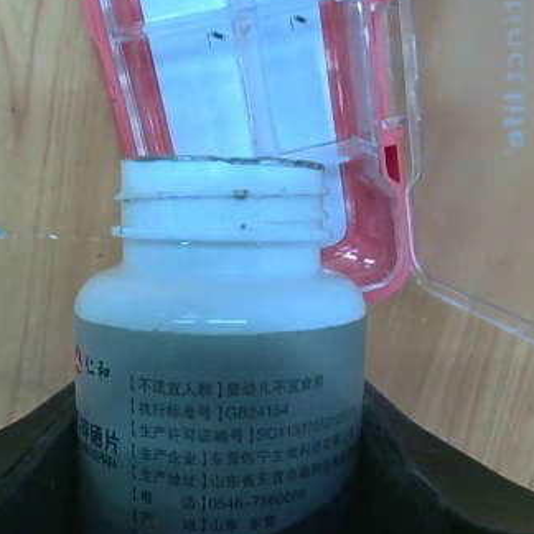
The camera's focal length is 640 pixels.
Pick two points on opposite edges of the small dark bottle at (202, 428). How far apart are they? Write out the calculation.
True span ≈ 4.5 cm
Endpoints: (78, 428), (360, 428)
Span in pixels = 360 - 78 = 282 px
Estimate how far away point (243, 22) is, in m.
0.148
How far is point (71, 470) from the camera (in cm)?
10.8
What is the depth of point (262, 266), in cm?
9.6
